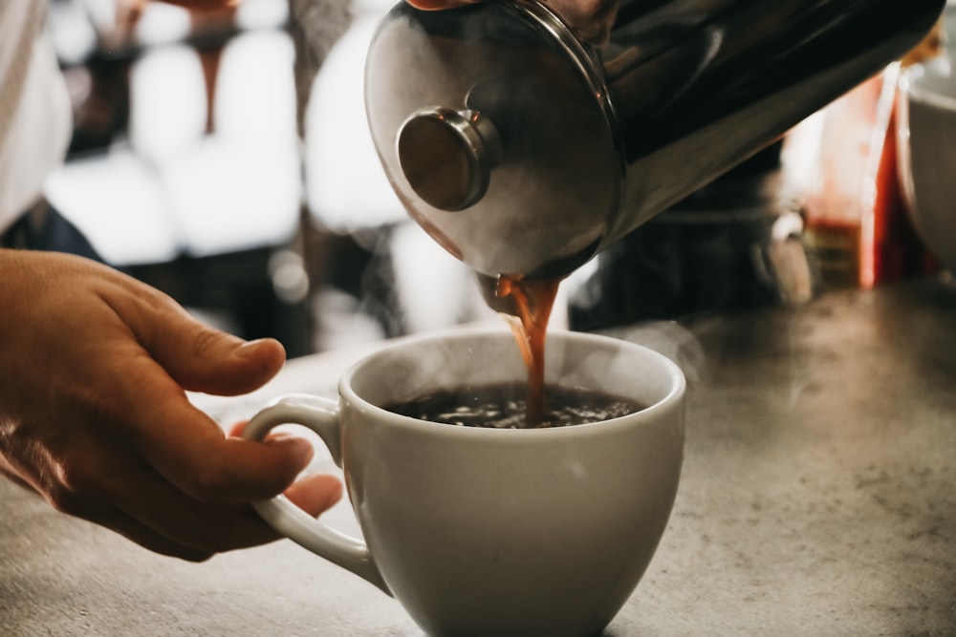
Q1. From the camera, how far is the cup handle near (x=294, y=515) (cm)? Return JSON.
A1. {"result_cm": 48.2}

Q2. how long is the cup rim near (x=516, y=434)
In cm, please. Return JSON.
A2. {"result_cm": 9.5}

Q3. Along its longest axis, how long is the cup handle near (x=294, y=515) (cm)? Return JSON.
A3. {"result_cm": 6.3}

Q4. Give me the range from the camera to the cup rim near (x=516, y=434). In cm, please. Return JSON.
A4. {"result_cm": 43.2}

